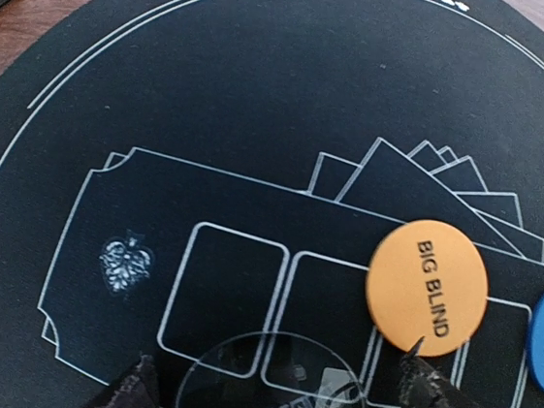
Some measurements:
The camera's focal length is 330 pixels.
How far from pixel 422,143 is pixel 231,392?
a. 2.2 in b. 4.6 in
b.
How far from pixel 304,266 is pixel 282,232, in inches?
0.5 in
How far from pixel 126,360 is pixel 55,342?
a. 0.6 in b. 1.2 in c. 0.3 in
b.
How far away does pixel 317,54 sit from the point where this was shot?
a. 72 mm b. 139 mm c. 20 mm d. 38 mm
b.
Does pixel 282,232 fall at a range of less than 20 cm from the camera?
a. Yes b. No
a.
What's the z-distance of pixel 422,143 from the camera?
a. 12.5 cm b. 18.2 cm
a.
